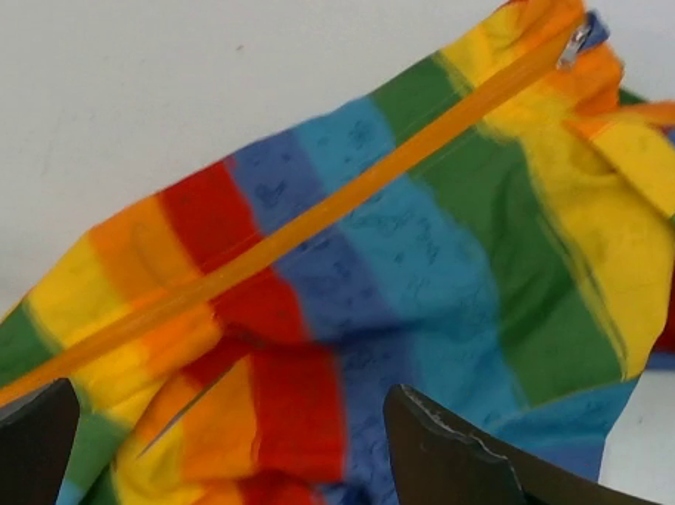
Question: What's the z-distance of the jacket near x=372, y=310 from the camera in centimetres?
Answer: ~34.9 centimetres.

Question: Is the metal slider near x=578, y=39 left or right of the gripper, and by how much in centimetres?
Answer: Right by 19.3 centimetres.

Question: For alignment with the jacket near x=372, y=310, would you move the gripper left or right?
Answer: Right.

Question: What's the horizontal offset of the zipper near x=343, y=208 from the tool tip in this view in centimetres?
Answer: Right by 6.4 centimetres.

Question: Along the gripper's forward direction, how far do the fingertips have left to the metal slider near x=578, y=39 in centimetres?
Answer: ~26.3 centimetres.

Question: would 13 centimetres of forward travel leave the gripper short of the zipper near x=343, y=208
True or false?
Answer: True.

